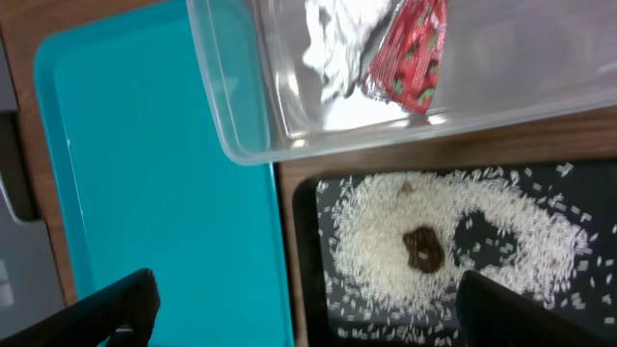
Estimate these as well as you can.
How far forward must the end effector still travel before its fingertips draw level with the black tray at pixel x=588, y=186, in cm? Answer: Around 14.4 centimeters to go.
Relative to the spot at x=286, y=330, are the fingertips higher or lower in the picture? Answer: In the picture, the fingertips appear higher than the spot at x=286, y=330.
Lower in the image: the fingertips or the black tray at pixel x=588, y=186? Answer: The fingertips are lower in the image.
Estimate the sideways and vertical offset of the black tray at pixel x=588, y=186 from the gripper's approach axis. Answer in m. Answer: The sideways and vertical offset from the gripper's axis to the black tray at pixel x=588, y=186 is 0.219 meters to the right and 0.039 meters down.
